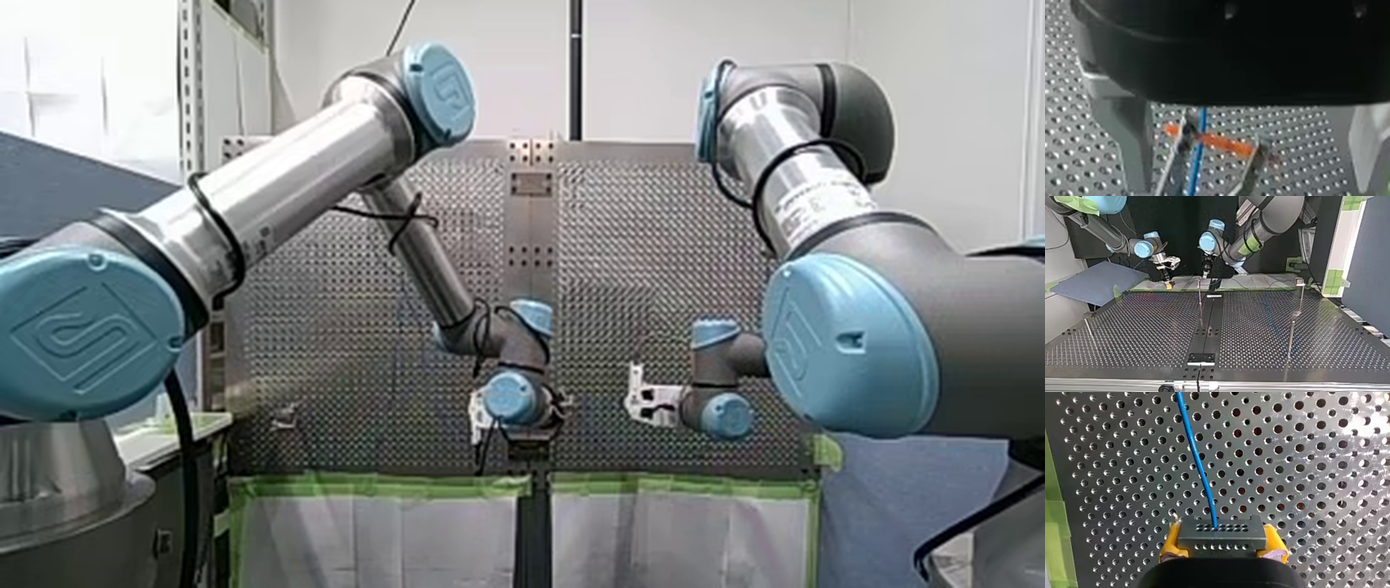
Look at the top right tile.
Q: Distance of point (1293, 138) from the lens in centimetres? No need to be exact.
A: ~59 centimetres.
Q: Not the pixel distance, the real one: how far is point (1071, 61) from point (1161, 159) in centimetres? No need to be exact.
A: ~16 centimetres.
Q: Please tell me the depth of point (1094, 128) as seen from the camera. (in centimetres) No need to be exact.
A: ~49 centimetres.
